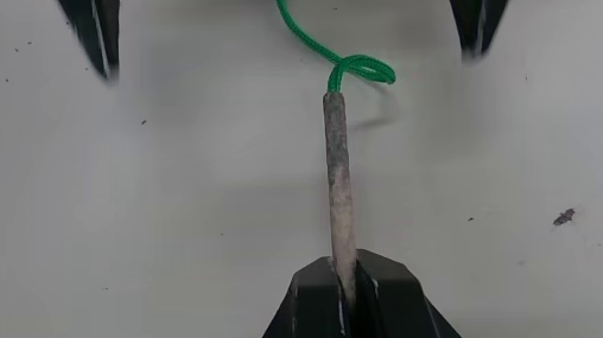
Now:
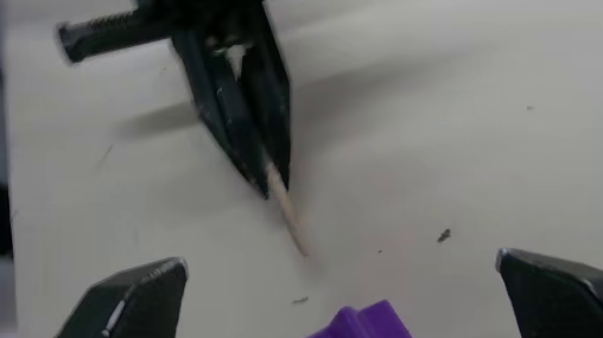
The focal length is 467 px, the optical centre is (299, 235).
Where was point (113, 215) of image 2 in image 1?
[110, 125]
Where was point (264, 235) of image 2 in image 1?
[310, 192]
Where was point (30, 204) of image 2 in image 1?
[4, 90]
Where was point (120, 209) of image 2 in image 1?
[121, 118]
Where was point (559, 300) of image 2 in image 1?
on the gripper
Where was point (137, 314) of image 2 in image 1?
on the gripper
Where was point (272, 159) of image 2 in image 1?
moved
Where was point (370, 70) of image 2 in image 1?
out of view
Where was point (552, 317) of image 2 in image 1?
on the gripper
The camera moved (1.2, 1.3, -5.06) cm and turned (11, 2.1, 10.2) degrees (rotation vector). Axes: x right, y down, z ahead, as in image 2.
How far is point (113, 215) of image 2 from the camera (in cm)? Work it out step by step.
Same point in image 1: (110, 125)
Lens distortion: small
With the camera's turn undone = (110, 125) rotated by (-11, -2.1, -10.2) degrees = (85, 251)
Parallax in y = 251 - 215 = 36 px
Pixels from centre = 251 - 235 = 16 px
Depth = (focal length * move down - pixels from centre * move ahead) / parallax = (467 * 1.3 - 16 * (-5.06)) / 36 = (607.1 - (-80.96)) / 36 = 688.06 / 36 = 19.1 cm
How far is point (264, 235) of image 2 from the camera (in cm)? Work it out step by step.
Same point in image 1: (310, 192)
Lens distortion: small
With the camera's turn undone = (310, 192) rotated by (-11, -2.1, -10.2) degrees = (293, 282)
Parallax in y = 282 - 235 = 47 px
Pixels from centre = 282 - 235 = 47 px
Depth = (focal length * move down - pixels from centre * move ahead) / parallax = (467 * 1.3 - 47 * (-5.06)) / 47 = (607.1 - (-237.82)) / 47 = 844.92 / 47 = 18.0 cm
